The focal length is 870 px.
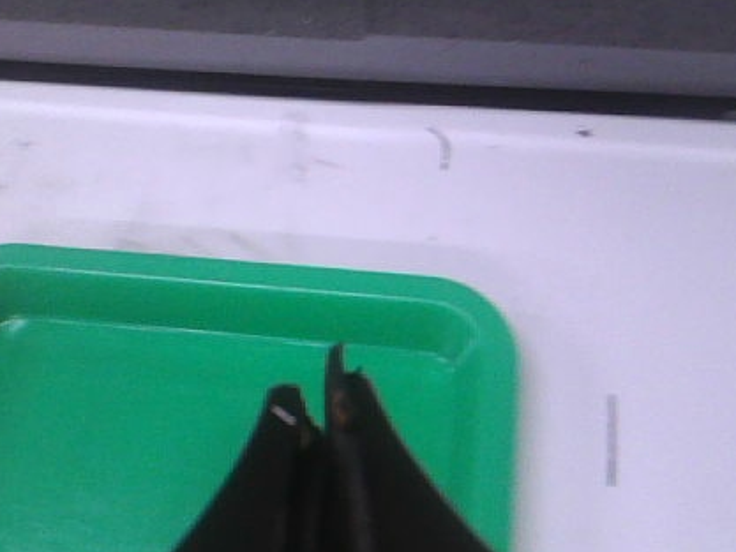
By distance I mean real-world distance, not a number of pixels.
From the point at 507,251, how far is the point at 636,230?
2.38 inches

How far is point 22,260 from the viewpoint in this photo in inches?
14.88

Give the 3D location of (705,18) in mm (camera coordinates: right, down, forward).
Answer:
(142, -110, 376)

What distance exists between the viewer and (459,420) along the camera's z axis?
36.6cm

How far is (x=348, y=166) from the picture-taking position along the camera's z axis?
435mm

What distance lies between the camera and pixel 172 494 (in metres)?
0.358

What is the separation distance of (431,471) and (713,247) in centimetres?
16.7

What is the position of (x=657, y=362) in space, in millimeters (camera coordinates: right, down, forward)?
(122, 36, 384)

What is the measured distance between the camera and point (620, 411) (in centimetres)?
37.5

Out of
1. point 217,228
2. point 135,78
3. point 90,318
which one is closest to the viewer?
point 90,318

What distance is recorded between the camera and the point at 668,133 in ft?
1.444

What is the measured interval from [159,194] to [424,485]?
0.366 m

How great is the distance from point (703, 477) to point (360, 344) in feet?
0.475

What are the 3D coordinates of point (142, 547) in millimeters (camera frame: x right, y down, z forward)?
(-90, 107, 349)

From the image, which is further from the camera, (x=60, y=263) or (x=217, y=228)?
(x=217, y=228)

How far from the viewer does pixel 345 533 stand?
85 mm

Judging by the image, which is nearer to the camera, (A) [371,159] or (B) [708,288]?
(B) [708,288]

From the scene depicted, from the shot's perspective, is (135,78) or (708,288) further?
(135,78)

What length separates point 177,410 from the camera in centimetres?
37.5

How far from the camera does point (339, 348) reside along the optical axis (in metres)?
0.373

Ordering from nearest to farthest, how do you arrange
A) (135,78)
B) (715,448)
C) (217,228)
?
(715,448) < (217,228) < (135,78)

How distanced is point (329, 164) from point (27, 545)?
219 mm

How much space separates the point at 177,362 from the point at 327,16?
0.171 metres
